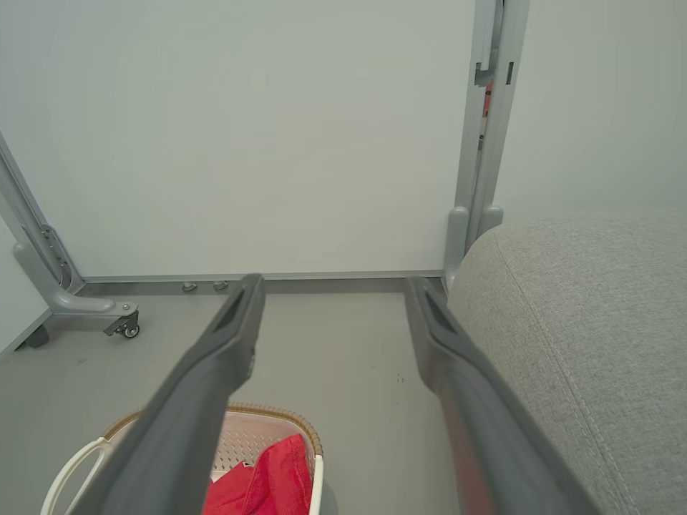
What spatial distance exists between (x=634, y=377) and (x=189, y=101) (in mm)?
733

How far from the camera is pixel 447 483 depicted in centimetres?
50.4

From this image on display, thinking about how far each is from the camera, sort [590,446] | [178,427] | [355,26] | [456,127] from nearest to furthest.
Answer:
[178,427] → [590,446] → [355,26] → [456,127]

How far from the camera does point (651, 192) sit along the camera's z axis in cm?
70.0

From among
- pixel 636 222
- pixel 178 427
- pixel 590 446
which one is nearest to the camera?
pixel 178 427

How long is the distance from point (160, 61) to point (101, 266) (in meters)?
0.542

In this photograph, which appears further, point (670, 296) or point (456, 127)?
point (456, 127)

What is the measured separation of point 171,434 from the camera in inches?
2.37

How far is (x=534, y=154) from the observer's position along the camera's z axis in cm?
67.3

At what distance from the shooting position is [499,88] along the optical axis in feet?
2.028

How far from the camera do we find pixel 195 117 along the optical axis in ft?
2.150

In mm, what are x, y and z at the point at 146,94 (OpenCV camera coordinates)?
(-372, -310, 633)

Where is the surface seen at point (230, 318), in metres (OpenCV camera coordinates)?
(-0.030, 0.016, 0.090)

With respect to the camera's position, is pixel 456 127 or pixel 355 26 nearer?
pixel 355 26

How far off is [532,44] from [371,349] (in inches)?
24.12

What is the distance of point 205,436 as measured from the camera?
2.66 inches

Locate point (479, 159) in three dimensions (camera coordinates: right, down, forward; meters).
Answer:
(0.262, -0.190, 0.693)

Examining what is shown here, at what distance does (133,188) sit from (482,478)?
0.855m

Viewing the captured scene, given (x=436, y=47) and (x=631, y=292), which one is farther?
(x=436, y=47)

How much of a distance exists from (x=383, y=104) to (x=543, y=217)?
0.339 meters

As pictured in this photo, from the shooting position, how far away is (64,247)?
0.830 metres

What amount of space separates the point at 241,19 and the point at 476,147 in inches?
18.65

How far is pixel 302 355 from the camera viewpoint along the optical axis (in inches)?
28.49
